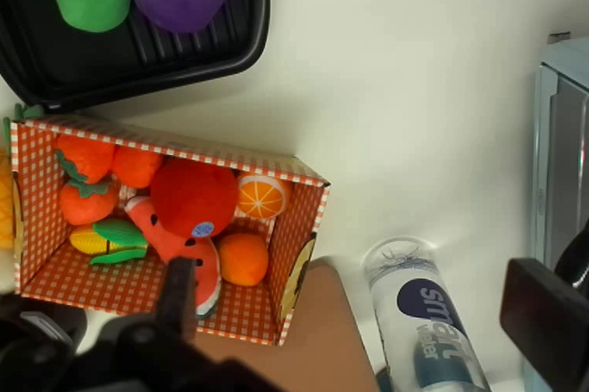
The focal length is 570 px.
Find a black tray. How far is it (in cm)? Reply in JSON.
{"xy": [69, 69], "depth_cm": 54.6}
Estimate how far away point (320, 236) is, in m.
0.609
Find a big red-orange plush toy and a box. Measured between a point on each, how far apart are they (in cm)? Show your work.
Big red-orange plush toy: at (194, 186), depth ≈ 50.2 cm
Box: at (118, 287), depth ≈ 55.7 cm
Offset in the image plane ≈ 12.4 cm
Depth offset = 55.7 - 50.2 = 5.5 cm
Distance = sqrt(offset in the image plane^2 + depth offset^2) = sqrt(12.4^2 + 5.5^2) = 13.6 cm
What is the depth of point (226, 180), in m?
0.519
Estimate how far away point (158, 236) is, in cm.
54.2
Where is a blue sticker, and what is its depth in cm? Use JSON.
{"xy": [422, 299], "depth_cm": 51.4}
